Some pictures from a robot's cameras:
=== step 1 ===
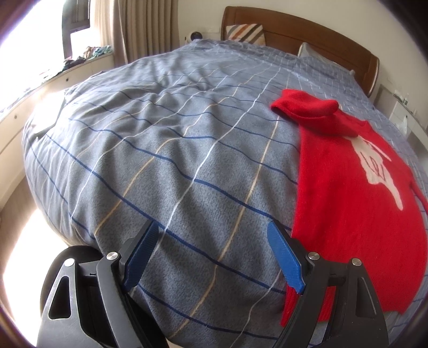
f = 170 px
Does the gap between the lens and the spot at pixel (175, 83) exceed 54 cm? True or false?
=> false
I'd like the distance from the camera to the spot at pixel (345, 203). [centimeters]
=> 12.7
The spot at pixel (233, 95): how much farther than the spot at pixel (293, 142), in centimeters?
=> 9.5
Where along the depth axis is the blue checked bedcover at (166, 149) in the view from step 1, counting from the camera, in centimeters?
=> 15.6
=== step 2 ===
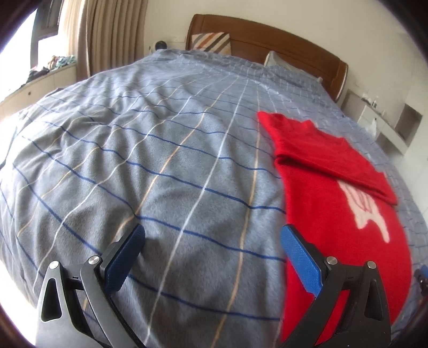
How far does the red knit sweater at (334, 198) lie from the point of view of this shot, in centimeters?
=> 17.3
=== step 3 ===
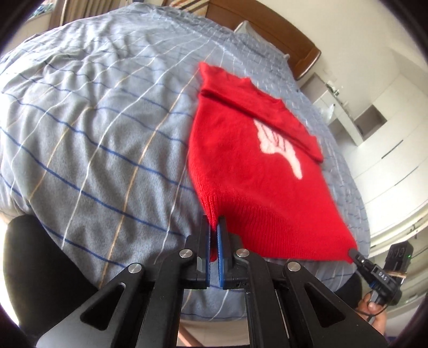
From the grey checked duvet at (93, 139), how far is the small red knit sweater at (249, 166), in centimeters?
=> 18.6
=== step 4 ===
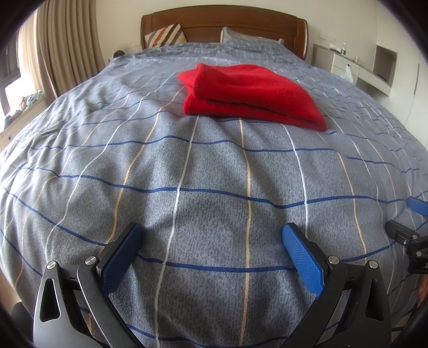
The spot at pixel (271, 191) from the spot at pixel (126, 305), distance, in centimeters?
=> 11.8
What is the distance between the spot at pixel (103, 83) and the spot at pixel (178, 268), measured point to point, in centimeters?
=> 58.1
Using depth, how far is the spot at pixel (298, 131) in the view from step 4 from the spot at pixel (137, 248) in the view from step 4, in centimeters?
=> 18.3
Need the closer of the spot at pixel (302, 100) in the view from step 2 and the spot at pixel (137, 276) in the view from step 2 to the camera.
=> spot at pixel (137, 276) in the view from step 2
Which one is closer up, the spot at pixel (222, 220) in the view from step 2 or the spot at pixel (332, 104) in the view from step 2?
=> spot at pixel (222, 220) in the view from step 2
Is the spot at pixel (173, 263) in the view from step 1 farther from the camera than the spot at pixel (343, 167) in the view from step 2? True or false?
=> false
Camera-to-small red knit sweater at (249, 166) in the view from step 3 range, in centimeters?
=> 20.5
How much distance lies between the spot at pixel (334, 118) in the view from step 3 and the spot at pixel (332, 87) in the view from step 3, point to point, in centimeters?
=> 41.3
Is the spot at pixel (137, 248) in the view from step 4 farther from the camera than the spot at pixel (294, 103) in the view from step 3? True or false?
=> false
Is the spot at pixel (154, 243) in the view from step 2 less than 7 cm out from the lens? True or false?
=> false
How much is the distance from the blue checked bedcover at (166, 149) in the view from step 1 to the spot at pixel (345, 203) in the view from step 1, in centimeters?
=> 19.3
